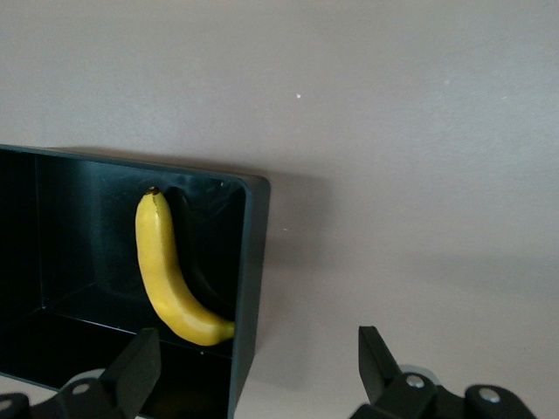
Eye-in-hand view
The along-axis distance from the fingertips to the box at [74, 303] works out to 26 cm.
Measured left/right from the fingertips, the banana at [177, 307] sits 10 cm left.
The banana has a depth from the camera of 35 cm.
Compared with the fingertips, the box sits off to the side by 25 cm left.
